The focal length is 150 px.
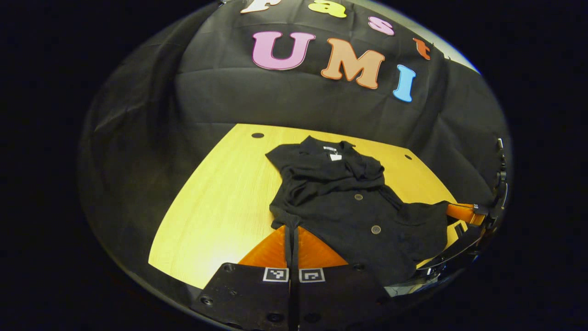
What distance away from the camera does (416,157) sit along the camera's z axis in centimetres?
69.5

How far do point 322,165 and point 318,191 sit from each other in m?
0.09

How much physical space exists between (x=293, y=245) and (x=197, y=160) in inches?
37.67

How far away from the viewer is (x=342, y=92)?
63.2cm

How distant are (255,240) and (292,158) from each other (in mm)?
283

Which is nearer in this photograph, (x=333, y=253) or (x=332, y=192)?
(x=333, y=253)

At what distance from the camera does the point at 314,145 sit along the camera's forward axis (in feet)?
1.76

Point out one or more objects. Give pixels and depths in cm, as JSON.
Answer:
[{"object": "collar", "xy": [331, 150], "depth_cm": 53.4}, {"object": "yellow desk", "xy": [216, 202], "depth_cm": 28.3}, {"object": "black shirt", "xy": [348, 207], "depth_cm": 30.8}]

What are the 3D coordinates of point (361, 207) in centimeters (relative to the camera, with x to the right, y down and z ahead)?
(16.2, 10.9, 30.9)

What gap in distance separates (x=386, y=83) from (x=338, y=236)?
0.88 metres

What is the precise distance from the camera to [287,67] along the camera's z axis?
1.815 ft

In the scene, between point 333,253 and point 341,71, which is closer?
point 333,253

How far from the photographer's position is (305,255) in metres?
0.09

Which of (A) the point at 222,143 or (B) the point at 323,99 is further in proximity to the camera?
(B) the point at 323,99

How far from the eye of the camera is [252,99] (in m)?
0.65

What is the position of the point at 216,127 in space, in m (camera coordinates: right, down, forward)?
(-0.438, -0.260, 0.716)

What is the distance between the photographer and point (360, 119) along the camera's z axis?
73.0 cm

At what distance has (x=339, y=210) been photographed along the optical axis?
0.30 meters
